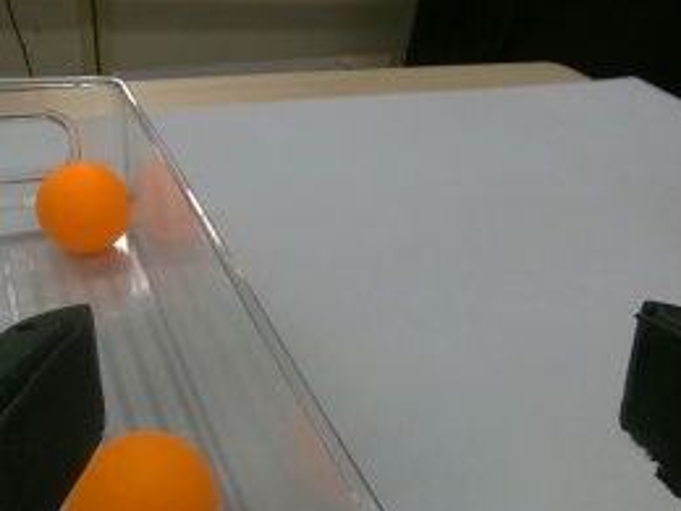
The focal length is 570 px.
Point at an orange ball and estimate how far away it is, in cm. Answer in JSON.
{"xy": [82, 205], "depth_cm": 23.0}
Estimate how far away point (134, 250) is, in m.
0.271
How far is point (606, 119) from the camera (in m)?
0.503
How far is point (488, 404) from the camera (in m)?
0.235
